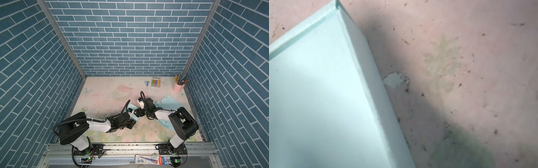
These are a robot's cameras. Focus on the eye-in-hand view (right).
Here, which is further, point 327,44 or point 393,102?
point 393,102

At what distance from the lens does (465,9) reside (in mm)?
135

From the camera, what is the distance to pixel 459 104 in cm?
12.1

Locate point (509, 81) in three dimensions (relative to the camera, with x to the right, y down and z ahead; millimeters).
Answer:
(53, -1, 120)

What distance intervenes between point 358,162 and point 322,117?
2.7 centimetres

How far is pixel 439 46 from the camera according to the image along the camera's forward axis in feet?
0.43

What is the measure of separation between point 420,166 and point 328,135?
2.27 inches

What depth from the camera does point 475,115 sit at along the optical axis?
0.12 m

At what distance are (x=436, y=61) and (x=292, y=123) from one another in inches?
3.62

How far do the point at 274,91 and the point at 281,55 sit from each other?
20mm

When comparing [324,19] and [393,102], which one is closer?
[324,19]

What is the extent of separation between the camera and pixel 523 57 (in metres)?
0.12

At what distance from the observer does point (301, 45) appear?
0.10 meters

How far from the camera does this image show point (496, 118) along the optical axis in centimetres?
11.6

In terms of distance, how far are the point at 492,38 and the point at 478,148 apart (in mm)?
58

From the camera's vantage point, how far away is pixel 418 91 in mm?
128

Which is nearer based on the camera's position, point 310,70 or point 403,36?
point 310,70

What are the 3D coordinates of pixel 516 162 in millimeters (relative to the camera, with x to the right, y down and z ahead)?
(52, 36, 110)

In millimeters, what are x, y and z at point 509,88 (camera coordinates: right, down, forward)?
(53, 3, 119)

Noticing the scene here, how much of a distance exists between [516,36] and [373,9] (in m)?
0.09

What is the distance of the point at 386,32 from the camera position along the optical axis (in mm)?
142
